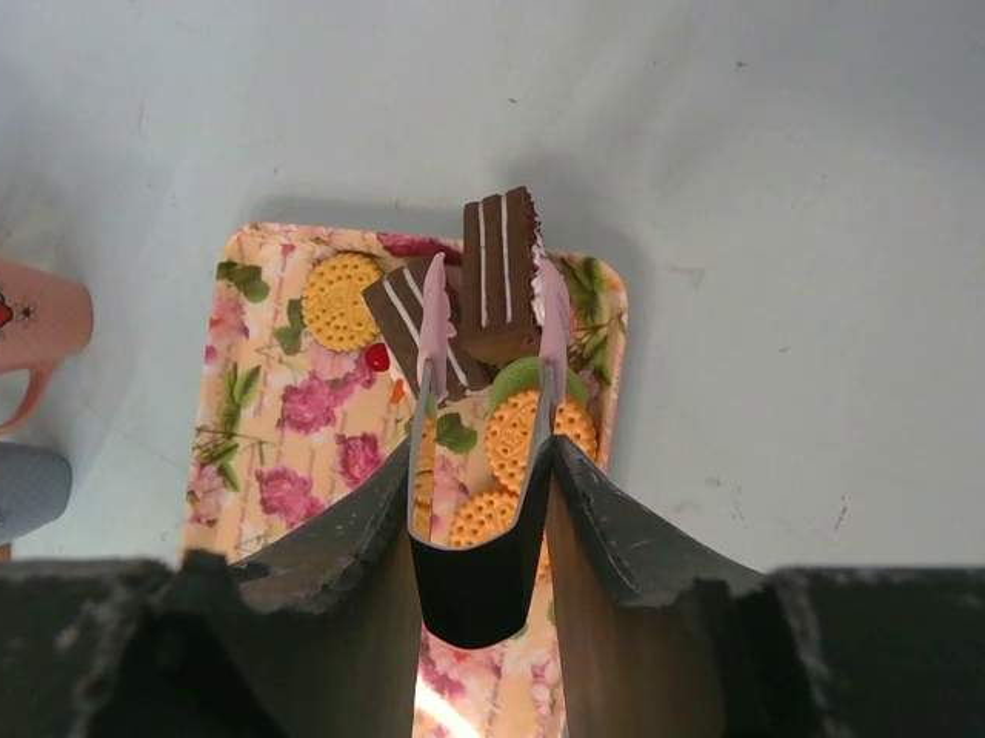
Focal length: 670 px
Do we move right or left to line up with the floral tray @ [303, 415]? Compared with the jaws, the floral tray is off to the left.
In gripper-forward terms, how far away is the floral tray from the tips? Moving straight along its axis, the tool tip reaches the level of the floral tray after 4.6 inches.
